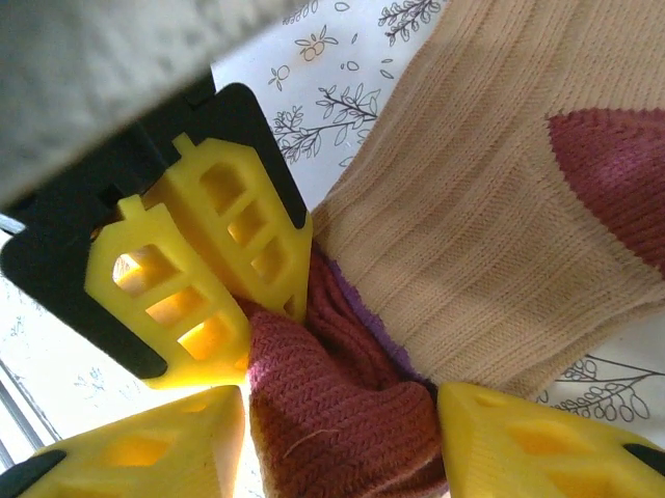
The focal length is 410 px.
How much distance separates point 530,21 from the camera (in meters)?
0.099

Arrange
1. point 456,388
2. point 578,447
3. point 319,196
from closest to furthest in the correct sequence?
point 578,447, point 456,388, point 319,196

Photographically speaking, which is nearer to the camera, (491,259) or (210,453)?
(210,453)

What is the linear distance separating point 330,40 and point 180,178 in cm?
9.1

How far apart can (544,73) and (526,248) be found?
44mm

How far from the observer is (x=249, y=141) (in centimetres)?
8.9

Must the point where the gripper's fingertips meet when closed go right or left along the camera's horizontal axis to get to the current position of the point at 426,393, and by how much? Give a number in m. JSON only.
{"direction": "right", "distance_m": 0.020}

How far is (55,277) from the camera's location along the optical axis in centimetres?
6.6

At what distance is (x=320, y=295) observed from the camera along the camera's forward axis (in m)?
0.117

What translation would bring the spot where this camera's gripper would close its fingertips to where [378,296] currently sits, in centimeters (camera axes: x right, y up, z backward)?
(1.1, 2.3, -1.7)

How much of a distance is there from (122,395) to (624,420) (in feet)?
0.646

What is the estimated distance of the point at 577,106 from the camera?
3.80 inches

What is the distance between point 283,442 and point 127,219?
52 millimetres

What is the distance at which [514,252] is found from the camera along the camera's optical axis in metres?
0.092

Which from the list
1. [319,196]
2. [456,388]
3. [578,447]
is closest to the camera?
[578,447]

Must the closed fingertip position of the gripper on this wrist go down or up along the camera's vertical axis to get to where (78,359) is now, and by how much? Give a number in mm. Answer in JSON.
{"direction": "down", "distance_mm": 24}

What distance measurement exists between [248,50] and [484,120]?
108 millimetres

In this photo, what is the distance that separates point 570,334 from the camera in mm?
86

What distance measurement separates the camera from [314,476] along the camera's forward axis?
7.5 centimetres

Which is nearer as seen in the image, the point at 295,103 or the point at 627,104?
the point at 627,104

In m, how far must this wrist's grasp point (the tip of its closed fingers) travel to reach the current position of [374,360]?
0.017

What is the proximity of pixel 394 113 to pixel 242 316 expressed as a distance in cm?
6.7

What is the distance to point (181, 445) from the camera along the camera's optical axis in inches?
2.56

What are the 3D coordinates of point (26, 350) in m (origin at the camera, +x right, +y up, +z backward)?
(-0.193, -0.063, -0.250)

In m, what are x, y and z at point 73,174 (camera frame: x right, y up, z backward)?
(-0.043, 0.012, -0.067)

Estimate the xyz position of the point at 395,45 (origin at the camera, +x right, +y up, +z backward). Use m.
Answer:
(0.019, 0.065, -0.128)

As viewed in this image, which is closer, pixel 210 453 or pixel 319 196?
pixel 210 453
